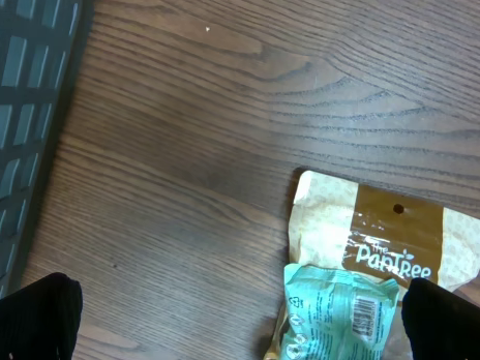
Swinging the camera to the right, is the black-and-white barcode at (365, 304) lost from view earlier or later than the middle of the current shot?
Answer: Later.
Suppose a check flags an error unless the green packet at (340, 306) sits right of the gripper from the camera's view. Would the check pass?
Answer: Yes.
